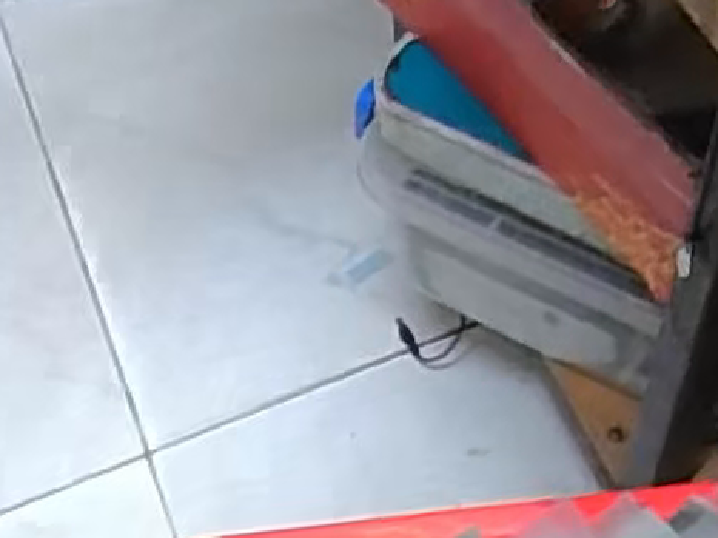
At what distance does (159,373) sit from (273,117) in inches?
11.80

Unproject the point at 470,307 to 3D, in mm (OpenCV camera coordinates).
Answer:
(81, 28, 870)

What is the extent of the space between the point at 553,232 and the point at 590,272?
0.112ft

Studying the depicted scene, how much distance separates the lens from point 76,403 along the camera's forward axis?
1.091 m

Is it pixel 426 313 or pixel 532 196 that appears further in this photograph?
pixel 426 313

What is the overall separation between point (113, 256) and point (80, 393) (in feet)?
0.490

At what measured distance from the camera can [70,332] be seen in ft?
3.668

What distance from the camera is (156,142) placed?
1.264m

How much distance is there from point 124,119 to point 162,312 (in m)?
0.254

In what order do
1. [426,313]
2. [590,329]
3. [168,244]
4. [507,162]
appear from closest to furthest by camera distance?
1. [507,162]
2. [590,329]
3. [426,313]
4. [168,244]

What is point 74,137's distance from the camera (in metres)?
1.283

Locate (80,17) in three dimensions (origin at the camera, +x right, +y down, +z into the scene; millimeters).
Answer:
(-314, -285, 1388)

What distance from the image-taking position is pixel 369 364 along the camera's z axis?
106.4 cm

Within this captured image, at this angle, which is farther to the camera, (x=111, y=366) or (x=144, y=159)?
(x=144, y=159)

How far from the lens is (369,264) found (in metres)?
1.121

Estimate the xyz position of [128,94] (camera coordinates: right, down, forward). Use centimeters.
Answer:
(-24.4, -18.6, 130.5)

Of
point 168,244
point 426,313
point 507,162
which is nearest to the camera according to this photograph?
point 507,162

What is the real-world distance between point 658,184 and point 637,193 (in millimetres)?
26

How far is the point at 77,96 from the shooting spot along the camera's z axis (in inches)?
51.96

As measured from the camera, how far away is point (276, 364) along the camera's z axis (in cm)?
108.6

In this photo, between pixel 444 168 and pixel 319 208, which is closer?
pixel 444 168

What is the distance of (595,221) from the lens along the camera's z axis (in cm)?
68.8

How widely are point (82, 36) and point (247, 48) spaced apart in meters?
0.201
